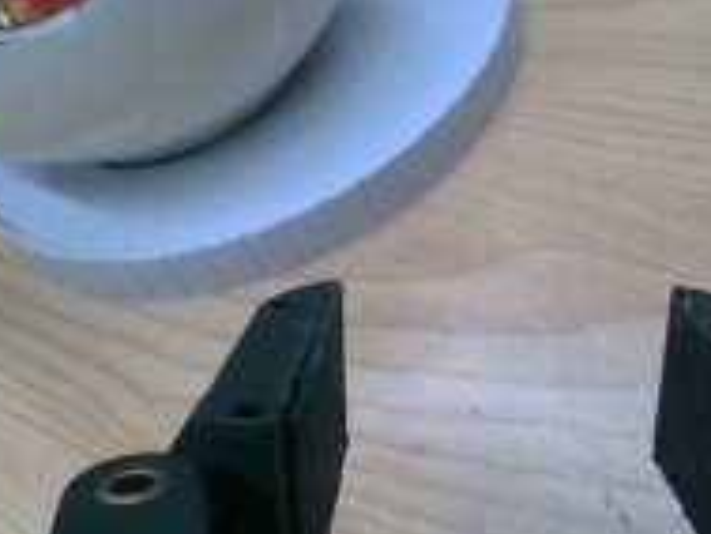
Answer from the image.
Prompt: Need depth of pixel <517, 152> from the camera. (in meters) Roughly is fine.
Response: 0.20m

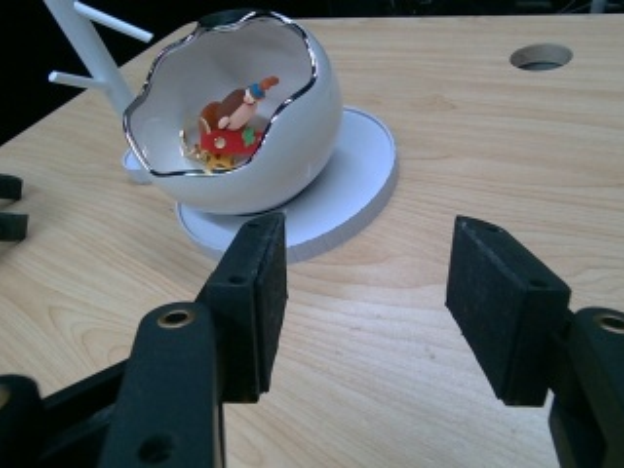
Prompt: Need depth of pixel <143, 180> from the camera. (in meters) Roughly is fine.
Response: 0.38m

